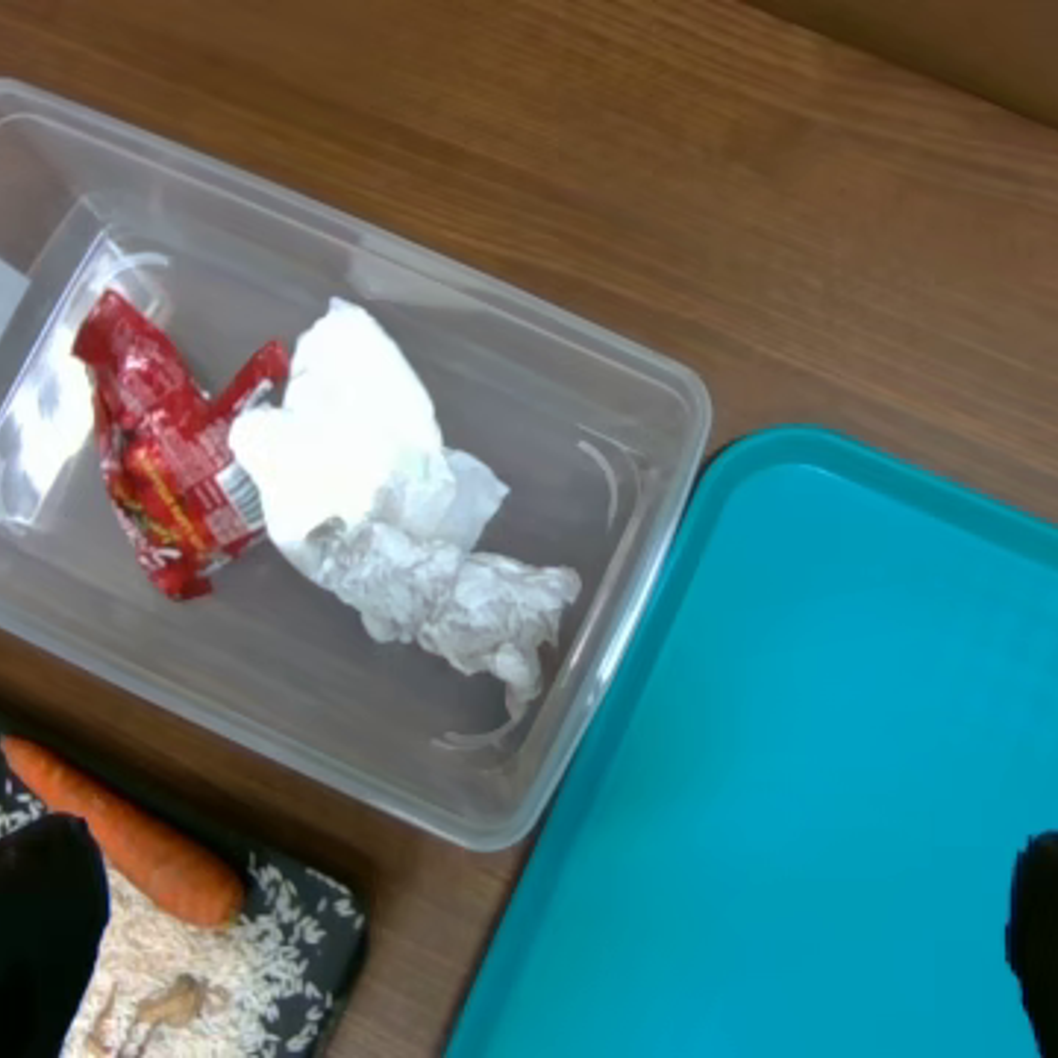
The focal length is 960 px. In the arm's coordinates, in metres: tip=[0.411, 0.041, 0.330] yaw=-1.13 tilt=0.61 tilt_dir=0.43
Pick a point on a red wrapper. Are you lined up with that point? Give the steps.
Red wrapper: pixel (183, 489)
Going straight down, the gripper lands at: (550, 728)
Error right in the image ≈ -0.158 m
Error up in the image ≈ 0.099 m
Image right, in the arm's axes = (cos(yaw), sin(yaw)) = (cos(-1.13), sin(-1.13)) = (0.427, -0.904)
Image up, in the arm's axes = (-sin(yaw), cos(yaw)) = (0.904, 0.427)
Move = error right · image right + error up · image up = -0.158 · (0.427, -0.904) + 0.099 · (0.904, 0.427) = (0.022, 0.185) m
Goal = tip + move = (0.411, 0.041) + (0.022, 0.185) = (0.433, 0.226) m
Length of the move = √(0.022² + 0.185²) = 0.186 m
Lined up (within 0.02 m)? 0.186 ≥ 0.02, so no
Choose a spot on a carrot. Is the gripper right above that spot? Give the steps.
Carrot: pixel (177, 871)
Going straight down, the gripper lands at: (550, 728)
Error right in the image ≈ -0.155 m
Error up in the image ≈ -0.061 m
Image right, in the arm's axes = (cos(yaw), sin(yaw)) = (cos(-1.13), sin(-1.13)) = (0.427, -0.904)
Image up, in the arm's axes = (-sin(yaw), cos(yaw)) = (0.904, 0.427)
Move = error right · image right + error up · image up = -0.155 · (0.427, -0.904) + (-0.061) · (0.904, 0.427) = (-0.121, 0.114) m
Goal = tip + move = (0.411, 0.041) + (-0.121, 0.114) = (0.290, 0.155) m
Length of the move = √((-0.121)² + 0.114²) = 0.166 m
Lined up (within 0.02 m)? 0.166 ≥ 0.02, so no
